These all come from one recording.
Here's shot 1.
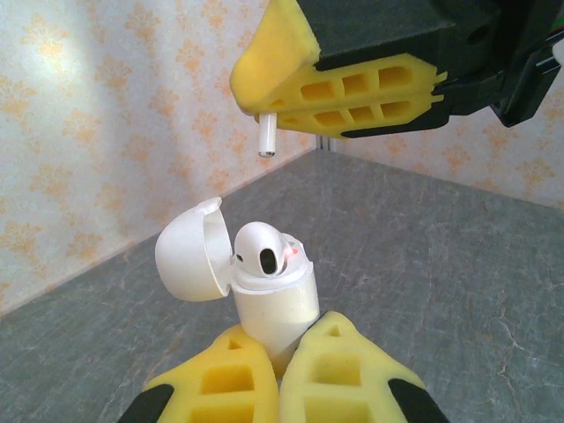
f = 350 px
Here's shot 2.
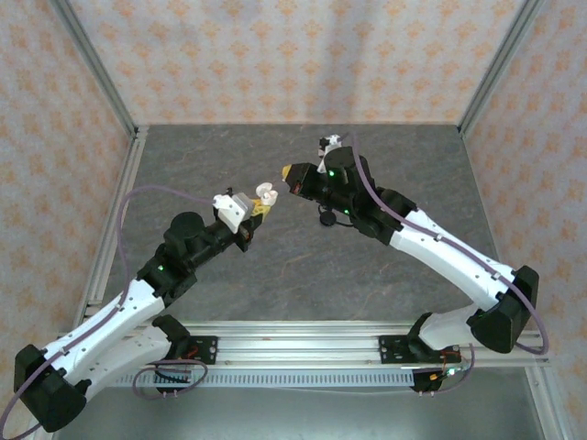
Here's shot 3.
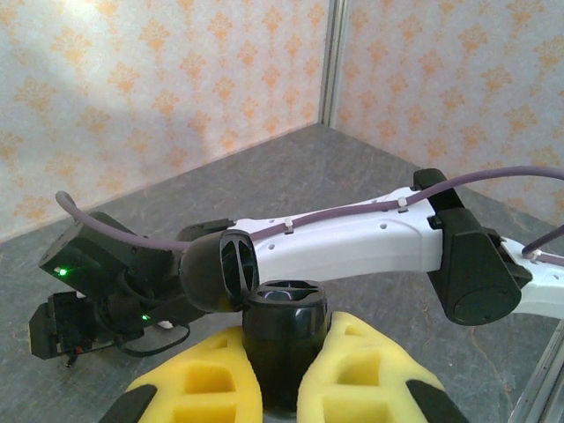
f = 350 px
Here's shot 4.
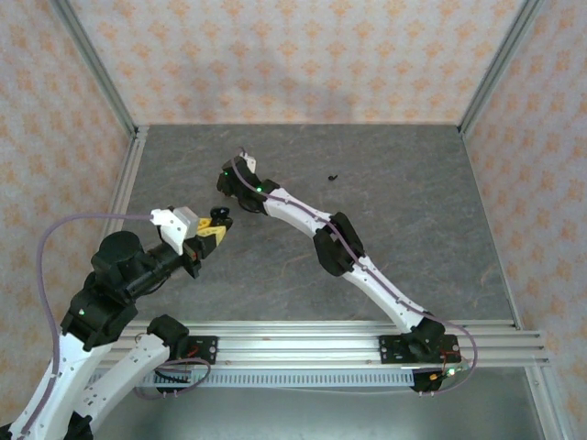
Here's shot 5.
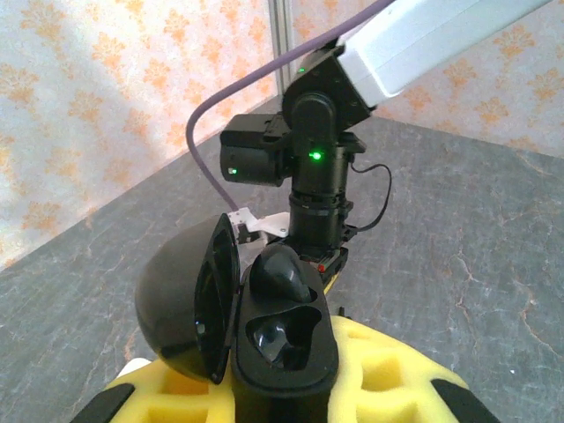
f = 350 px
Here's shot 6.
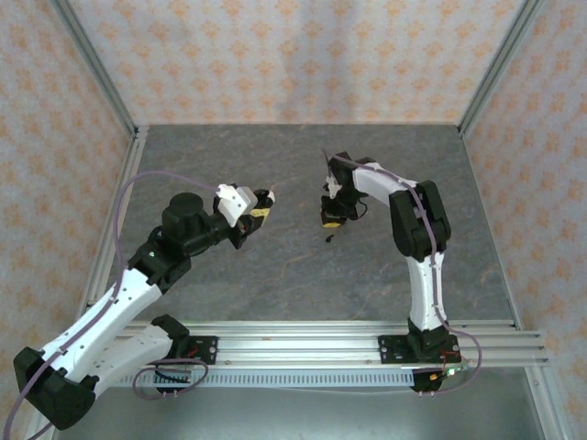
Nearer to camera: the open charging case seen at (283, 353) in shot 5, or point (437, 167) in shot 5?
open charging case seen at (283, 353) in shot 5
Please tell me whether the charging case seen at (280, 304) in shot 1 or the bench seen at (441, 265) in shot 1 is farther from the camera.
bench
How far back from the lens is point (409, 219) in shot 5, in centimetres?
51.2
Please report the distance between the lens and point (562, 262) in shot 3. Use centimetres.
33.3
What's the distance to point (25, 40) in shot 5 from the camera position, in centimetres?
45.9
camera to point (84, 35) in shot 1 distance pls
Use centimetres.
49.4
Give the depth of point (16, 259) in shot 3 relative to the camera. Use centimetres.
56.2
